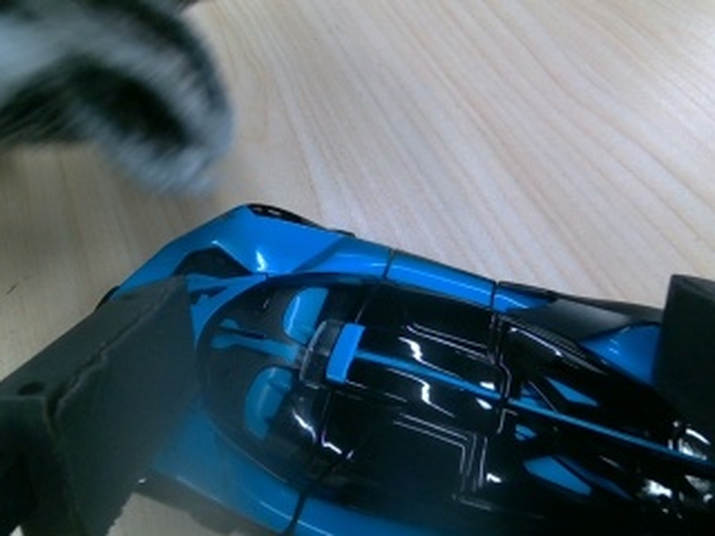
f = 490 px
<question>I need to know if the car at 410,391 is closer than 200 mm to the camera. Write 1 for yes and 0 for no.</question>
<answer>1</answer>
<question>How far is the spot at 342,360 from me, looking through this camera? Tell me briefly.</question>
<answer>I'd estimate 86 mm.</answer>
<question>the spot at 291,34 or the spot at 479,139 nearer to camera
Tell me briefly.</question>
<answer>The nearer one is the spot at 479,139.</answer>
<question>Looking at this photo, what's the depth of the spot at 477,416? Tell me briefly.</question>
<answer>It's roughly 81 mm from the lens.</answer>
